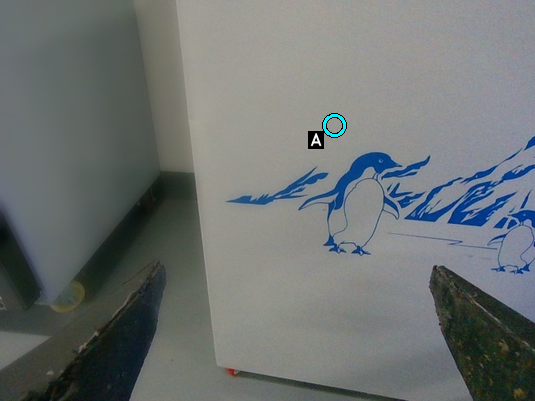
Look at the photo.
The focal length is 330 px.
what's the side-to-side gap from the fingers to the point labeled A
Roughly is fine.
0.06 m to the right
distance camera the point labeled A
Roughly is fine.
0.32 m
